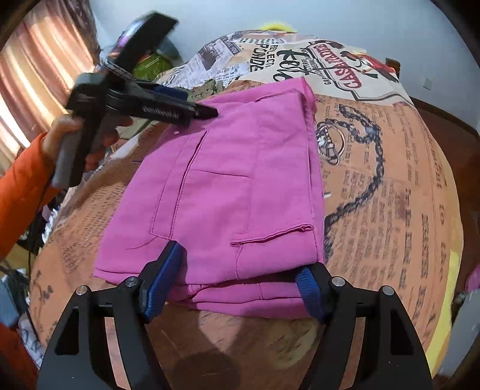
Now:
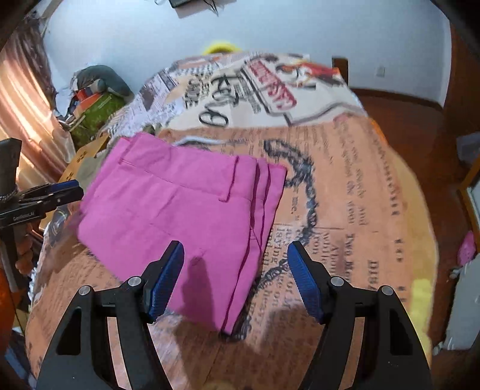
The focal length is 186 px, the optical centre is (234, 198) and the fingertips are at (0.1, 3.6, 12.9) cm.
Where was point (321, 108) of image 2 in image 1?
[383, 94]
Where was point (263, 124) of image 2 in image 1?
[333, 94]
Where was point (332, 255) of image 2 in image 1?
[396, 201]
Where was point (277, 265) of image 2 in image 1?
[354, 201]
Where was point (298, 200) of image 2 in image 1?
[369, 154]
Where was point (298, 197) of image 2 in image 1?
[369, 152]
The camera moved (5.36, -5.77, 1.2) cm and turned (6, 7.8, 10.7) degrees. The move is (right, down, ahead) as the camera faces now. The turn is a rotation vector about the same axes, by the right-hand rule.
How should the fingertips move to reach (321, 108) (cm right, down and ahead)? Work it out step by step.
In image 1: (383, 94)
Lens distortion: too large to triangulate
Depth by eye ~ 23.5 cm
Right of the camera ~ 13.2 cm
Down from the camera ~ -13.6 cm
From the fingertips = (right, down, depth) - fingertips = (13.2, -13.6, 23.5) - (0.1, 3.6, 12.9) = (13.1, -17.2, 10.6) cm
Between the fingers? no
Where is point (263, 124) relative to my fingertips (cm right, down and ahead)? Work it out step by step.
In image 1: (333, 94)
Lens distortion: too large to triangulate
Depth by eye ~ 26.1 cm
Right of the camera ~ 4.4 cm
Down from the camera ~ -11.2 cm
From the fingertips = (right, down, depth) - fingertips = (4.4, -11.2, 26.1) - (0.1, 3.6, 12.9) = (4.3, -14.8, 13.2) cm
Between the fingers? no
